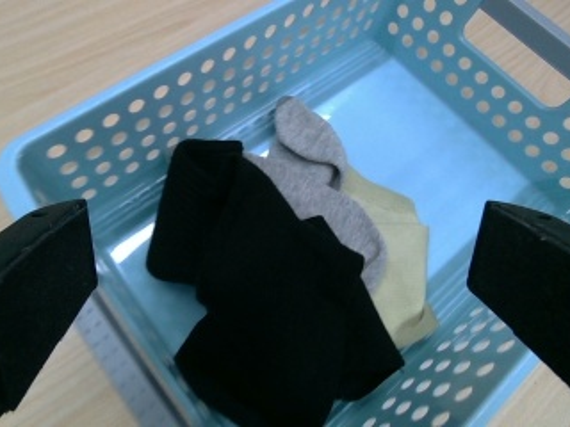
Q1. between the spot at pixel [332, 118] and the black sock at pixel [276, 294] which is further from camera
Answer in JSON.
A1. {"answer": "spot at pixel [332, 118]"}

